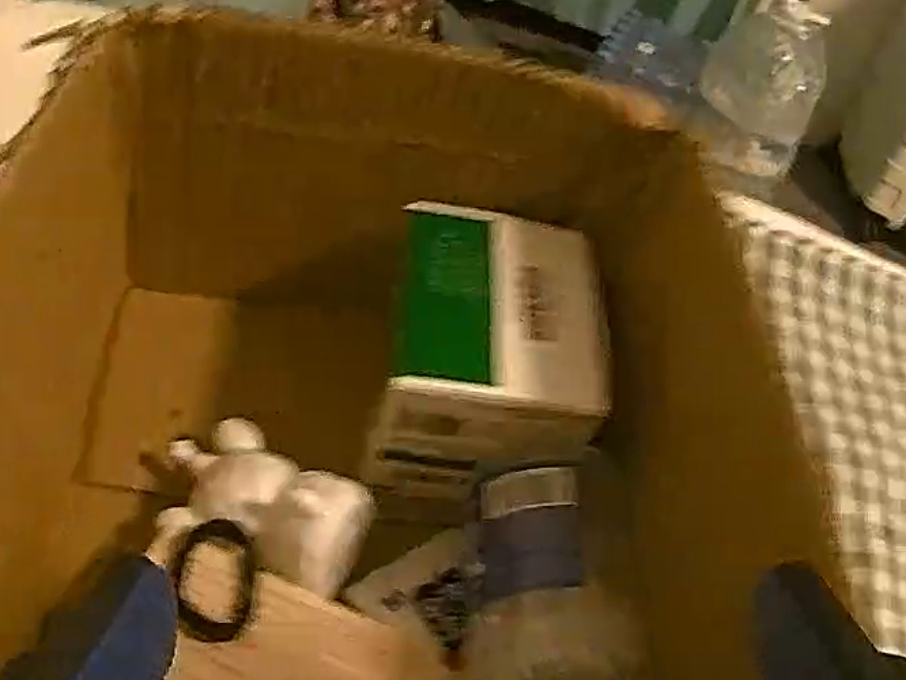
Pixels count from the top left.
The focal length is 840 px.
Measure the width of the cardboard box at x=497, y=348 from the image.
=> Approximately 0.077 m
